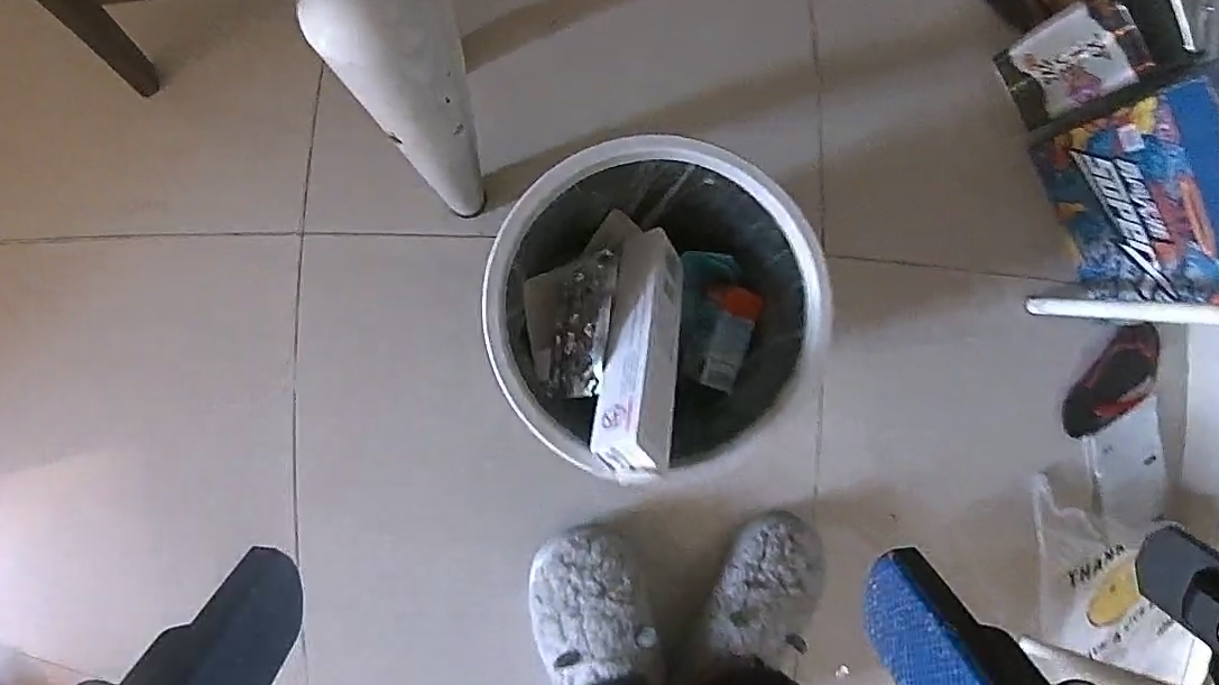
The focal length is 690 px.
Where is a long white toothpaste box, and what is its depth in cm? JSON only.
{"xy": [633, 418], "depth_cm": 42.1}
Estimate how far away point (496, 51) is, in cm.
72.5
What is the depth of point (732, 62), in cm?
74.3
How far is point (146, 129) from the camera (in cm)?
69.6
